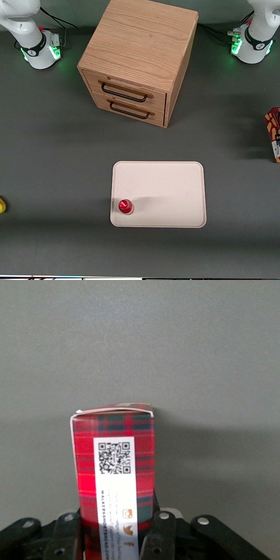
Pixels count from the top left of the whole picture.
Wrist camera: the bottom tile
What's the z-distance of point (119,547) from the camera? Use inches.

around 4.5in

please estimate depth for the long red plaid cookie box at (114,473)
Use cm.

around 10.8cm

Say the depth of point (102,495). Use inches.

around 4.3in

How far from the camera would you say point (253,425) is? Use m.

around 0.224m

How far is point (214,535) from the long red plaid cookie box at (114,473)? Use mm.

around 52mm

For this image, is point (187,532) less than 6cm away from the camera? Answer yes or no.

no

